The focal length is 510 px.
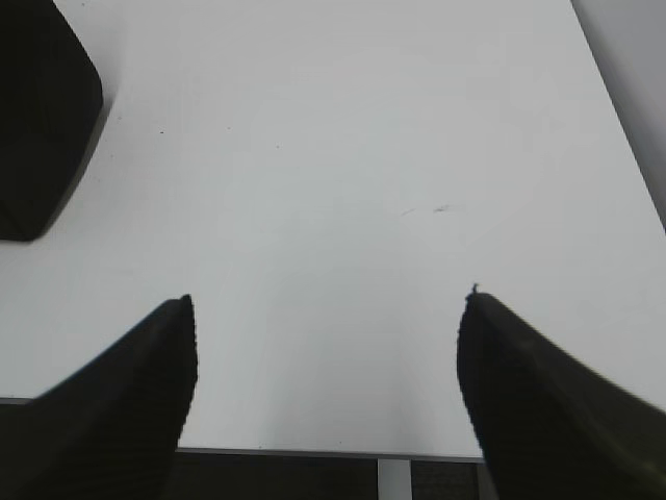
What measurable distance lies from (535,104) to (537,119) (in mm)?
18

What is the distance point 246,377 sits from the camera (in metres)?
0.321

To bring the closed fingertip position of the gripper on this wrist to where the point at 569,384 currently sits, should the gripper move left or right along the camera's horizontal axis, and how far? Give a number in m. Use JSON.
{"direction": "right", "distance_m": 0.038}

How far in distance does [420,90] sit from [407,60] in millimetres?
41

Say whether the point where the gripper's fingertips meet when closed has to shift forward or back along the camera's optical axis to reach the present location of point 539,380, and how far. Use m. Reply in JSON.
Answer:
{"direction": "back", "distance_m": 0.038}

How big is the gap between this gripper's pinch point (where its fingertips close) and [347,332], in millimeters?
224

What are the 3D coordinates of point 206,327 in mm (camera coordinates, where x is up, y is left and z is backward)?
(-64, 85, -338)

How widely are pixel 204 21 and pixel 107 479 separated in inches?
20.07

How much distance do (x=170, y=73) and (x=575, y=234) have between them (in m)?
0.373

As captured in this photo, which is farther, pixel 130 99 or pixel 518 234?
pixel 130 99

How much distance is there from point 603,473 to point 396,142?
38.7 centimetres

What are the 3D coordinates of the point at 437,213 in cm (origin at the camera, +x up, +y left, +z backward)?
(1.4, -8.0, -39.7)

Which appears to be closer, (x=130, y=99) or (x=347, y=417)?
(x=347, y=417)

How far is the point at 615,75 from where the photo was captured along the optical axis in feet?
1.673

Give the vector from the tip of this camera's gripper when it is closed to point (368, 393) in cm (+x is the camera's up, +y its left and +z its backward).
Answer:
(-7.6, -2.2, -19.8)

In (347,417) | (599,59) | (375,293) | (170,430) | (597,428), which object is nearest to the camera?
(597,428)

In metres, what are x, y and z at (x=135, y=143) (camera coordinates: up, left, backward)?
(0.072, 0.164, -0.422)

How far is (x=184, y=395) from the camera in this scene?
11.1 cm

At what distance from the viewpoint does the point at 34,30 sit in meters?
0.339

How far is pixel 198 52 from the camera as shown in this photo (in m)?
0.486

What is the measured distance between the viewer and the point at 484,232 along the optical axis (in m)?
0.388

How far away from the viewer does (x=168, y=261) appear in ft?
1.195

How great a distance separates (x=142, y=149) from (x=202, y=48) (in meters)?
0.133

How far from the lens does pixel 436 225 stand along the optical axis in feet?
1.280

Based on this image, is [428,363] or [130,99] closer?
[428,363]

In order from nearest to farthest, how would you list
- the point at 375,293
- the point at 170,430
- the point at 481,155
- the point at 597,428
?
the point at 597,428 → the point at 170,430 → the point at 375,293 → the point at 481,155

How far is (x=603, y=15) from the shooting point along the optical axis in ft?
1.784
